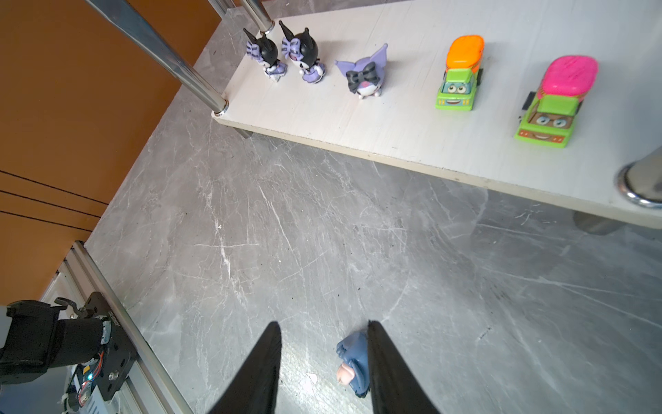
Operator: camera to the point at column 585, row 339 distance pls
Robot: The point at column 585, row 339 sits about 17.7 centimeters away.
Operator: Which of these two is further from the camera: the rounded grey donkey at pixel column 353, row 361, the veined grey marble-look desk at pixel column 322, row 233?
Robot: The veined grey marble-look desk is farther.
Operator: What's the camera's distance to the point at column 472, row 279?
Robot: The depth is 21.9 centimeters.
